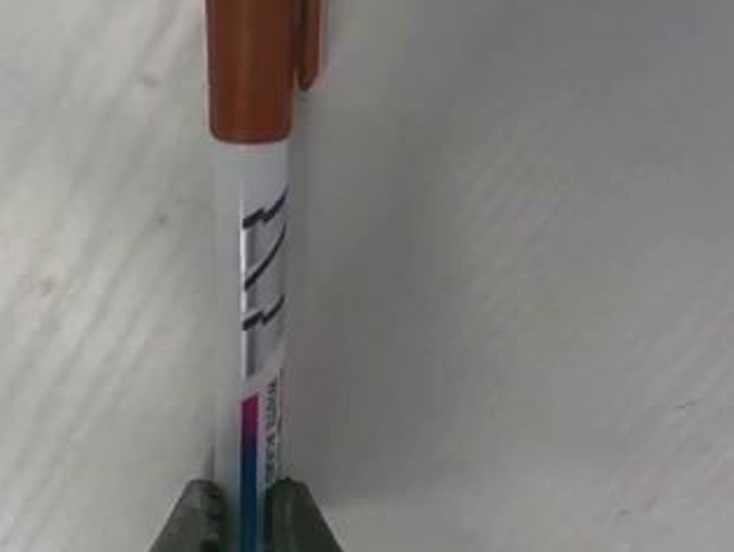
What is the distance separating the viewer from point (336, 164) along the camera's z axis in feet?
0.427

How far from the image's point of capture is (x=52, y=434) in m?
0.143

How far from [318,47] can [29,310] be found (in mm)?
59

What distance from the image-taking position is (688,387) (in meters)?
0.143

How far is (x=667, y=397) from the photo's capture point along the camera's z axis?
0.143 meters

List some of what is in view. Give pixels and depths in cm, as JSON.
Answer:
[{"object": "slim white pen", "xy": [252, 317], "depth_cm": 13.2}]

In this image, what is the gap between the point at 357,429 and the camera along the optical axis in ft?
0.473

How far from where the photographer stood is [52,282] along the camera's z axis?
0.442 ft

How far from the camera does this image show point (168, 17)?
0.123m

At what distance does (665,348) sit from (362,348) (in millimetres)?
45

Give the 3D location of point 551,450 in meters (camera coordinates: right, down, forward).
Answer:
(0.029, 0.028, 0.146)

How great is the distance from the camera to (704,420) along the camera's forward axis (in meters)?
0.145

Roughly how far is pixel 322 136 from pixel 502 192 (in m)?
0.026

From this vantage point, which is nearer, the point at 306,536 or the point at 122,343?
the point at 306,536

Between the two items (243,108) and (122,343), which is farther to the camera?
(122,343)

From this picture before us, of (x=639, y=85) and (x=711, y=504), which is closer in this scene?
(x=639, y=85)

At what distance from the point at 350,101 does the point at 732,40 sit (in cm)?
4.9

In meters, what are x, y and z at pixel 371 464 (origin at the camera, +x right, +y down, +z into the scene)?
(0.001, 0.031, 0.146)
